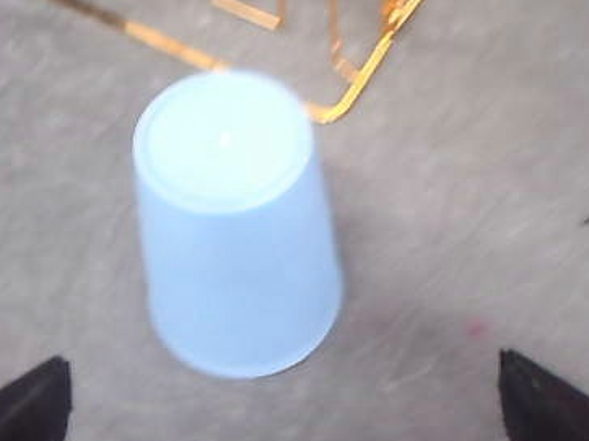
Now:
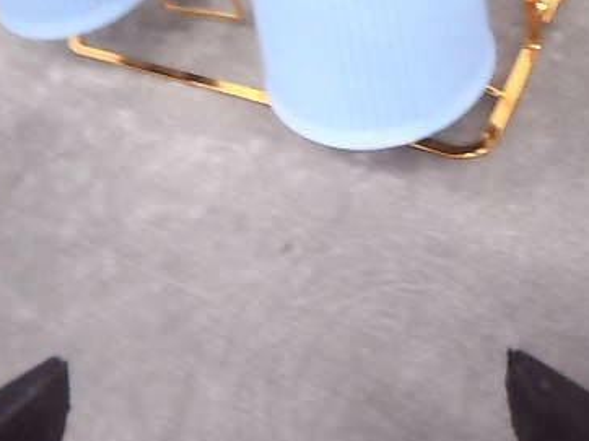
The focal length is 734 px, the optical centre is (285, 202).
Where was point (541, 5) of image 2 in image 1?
[394, 15]
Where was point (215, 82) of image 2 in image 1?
[128, 23]
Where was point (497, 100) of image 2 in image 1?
[350, 81]
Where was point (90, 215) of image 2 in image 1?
[4, 117]
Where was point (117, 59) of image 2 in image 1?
out of view
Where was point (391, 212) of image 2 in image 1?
hidden
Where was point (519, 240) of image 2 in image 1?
[349, 186]
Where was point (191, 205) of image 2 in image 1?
[95, 122]
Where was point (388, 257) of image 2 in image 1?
hidden
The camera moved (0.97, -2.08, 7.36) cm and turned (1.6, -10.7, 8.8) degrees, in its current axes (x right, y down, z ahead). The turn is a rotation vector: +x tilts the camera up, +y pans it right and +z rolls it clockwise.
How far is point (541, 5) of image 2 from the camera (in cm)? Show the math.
Same point in image 1: (394, 15)
Lens distortion: small
Without the rotation = (394, 15) rotated by (-1.6, 10.7, -8.8) degrees = (508, 3)
Parallax in x = 508 - 541 = -33 px
Pixels from centre = 508 - 285 = 223 px
Depth = (focal length * move right - pixels from centre * move ahead) / parallax = (734 * 0.97 - 223 * 7.36) / (-33) = (711.98 - 1641.28) / (-33) = -929.3 / (-33) = 28.2 cm
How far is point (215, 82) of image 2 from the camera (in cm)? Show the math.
Same point in image 1: (128, 23)
Lens distortion: small
Without the rotation = (128, 23) rotated by (-1.6, 10.7, -8.8) degrees = (244, 64)
Parallax in x = 244 - 215 = 29 px
Pixels from centre = 244 - 285 = -41 px
Depth = (focal length * move right - pixels from centre * move ahead) / parallax = (734 * 0.97 - (-41) * 7.36) / 29 = (711.98 - (-301.76)) / 29 = 1013.74 / 29 = 35.0 cm
